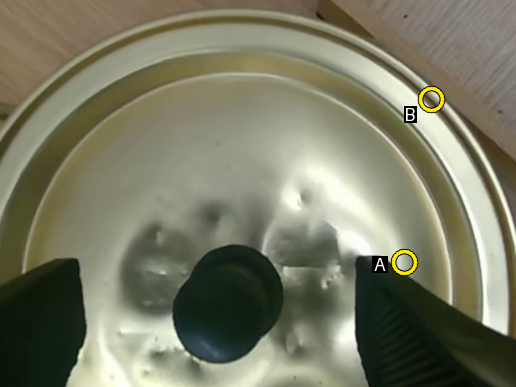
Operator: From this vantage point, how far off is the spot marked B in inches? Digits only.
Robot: 5.6
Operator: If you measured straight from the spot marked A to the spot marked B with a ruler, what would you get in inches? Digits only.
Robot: 2.0
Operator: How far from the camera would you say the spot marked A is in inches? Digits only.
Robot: 5.7
